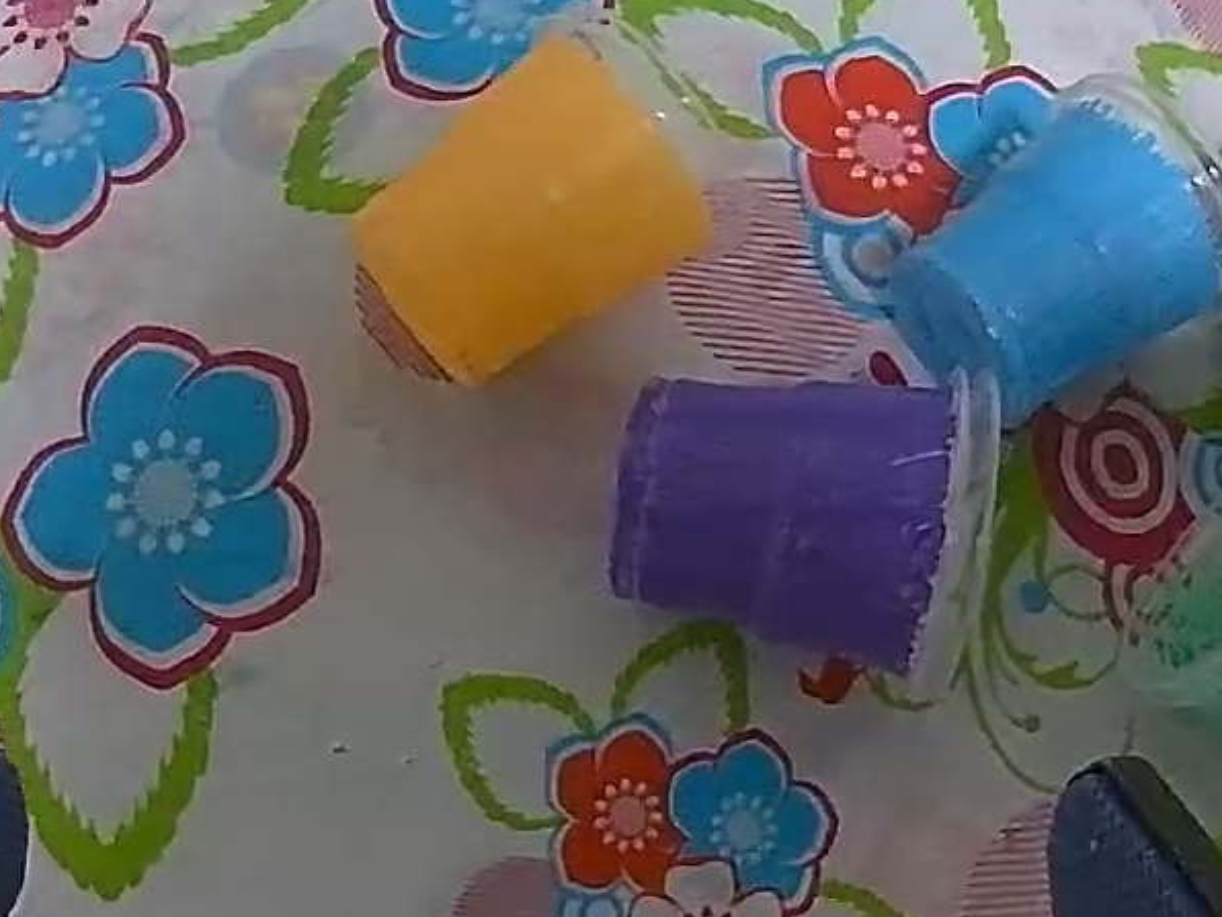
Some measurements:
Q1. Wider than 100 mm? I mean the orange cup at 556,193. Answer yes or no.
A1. No

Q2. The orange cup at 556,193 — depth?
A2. 293 mm

